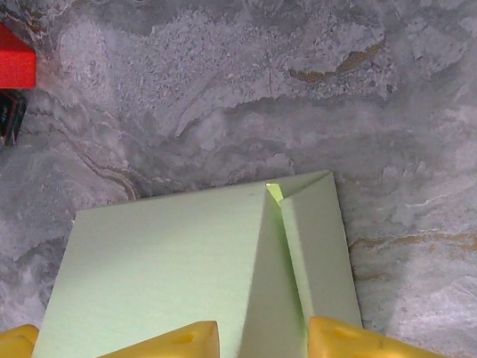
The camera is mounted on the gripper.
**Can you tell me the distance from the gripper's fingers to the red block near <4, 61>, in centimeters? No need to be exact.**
about 28 centimeters

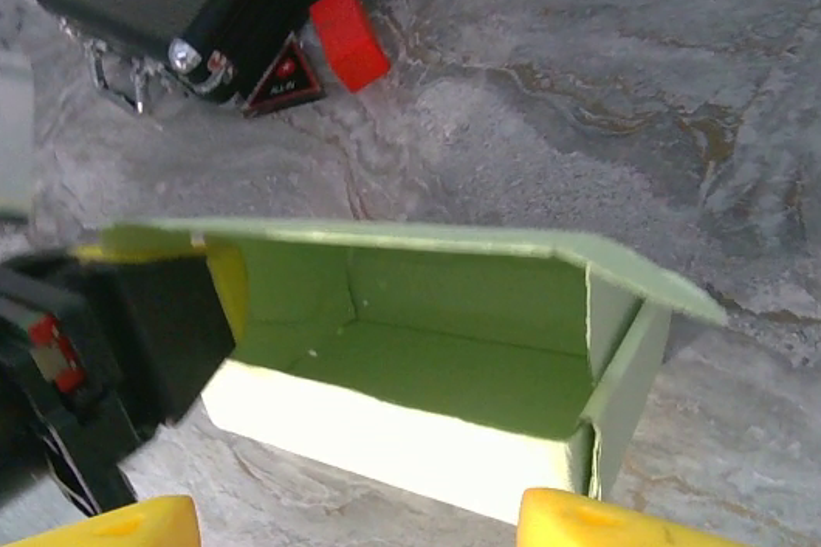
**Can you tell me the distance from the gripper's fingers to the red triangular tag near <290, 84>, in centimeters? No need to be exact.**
about 36 centimeters

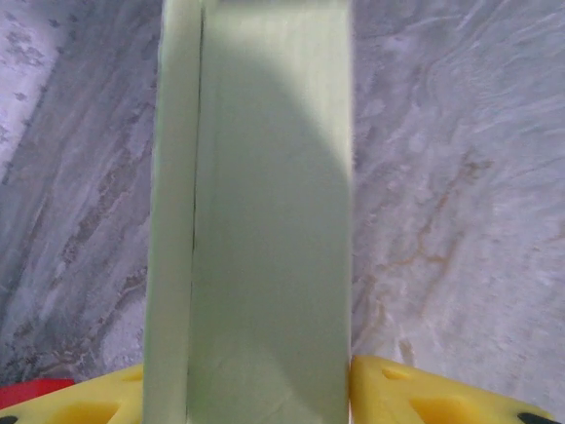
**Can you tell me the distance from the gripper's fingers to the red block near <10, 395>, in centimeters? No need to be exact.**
about 28 centimeters

